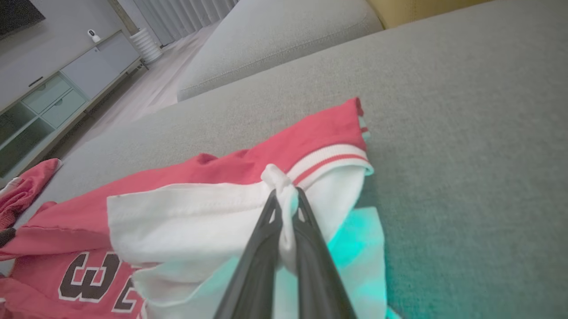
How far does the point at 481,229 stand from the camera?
107mm

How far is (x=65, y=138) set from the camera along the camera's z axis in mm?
2049

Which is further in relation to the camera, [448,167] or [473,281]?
[448,167]

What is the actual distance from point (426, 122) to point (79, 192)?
1.389 ft

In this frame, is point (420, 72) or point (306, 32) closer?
point (420, 72)

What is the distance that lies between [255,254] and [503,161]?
150 millimetres

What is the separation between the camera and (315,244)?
0.07 metres

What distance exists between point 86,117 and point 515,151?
123.52 inches

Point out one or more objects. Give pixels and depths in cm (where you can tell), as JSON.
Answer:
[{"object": "jersey", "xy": [249, 164], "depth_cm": 16.2}, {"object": "white sleeve", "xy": [280, 177]}, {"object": "cabinet", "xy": [53, 97], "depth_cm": 174.0}]

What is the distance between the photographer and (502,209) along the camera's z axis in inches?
4.27

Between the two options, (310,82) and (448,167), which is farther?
(310,82)

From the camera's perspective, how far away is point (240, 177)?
0.16 m

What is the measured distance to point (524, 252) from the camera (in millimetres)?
96

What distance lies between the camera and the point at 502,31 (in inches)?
7.81

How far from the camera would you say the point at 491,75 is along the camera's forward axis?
164 millimetres

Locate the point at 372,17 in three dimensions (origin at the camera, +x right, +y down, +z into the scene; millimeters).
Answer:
(195, -352, 471)

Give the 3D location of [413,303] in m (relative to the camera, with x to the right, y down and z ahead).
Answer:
(0.061, 0.060, 0.101)

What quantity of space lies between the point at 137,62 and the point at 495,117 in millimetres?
3430
